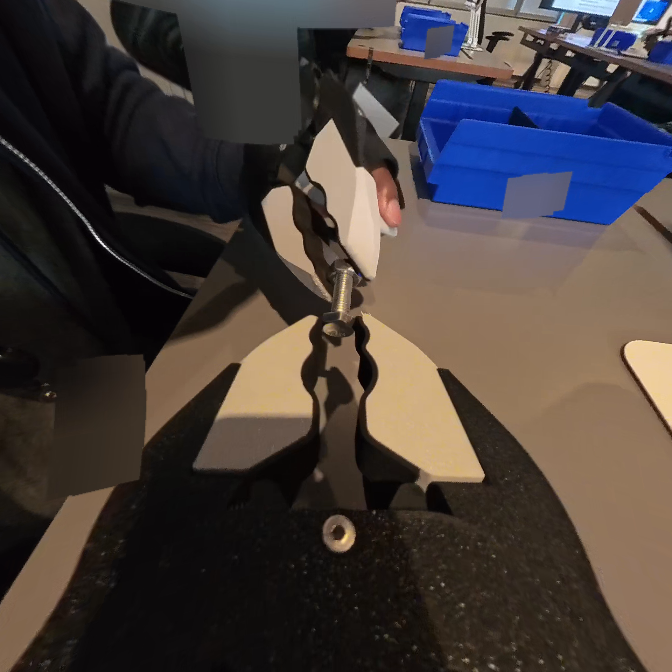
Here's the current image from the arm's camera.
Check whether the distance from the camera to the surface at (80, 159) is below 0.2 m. no
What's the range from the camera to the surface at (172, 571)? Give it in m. 0.045
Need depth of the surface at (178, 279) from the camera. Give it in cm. 31.7
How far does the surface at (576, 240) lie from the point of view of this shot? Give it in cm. 37.9
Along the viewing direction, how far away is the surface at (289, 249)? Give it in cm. 16.9
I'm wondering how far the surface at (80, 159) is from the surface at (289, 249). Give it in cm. 23.7
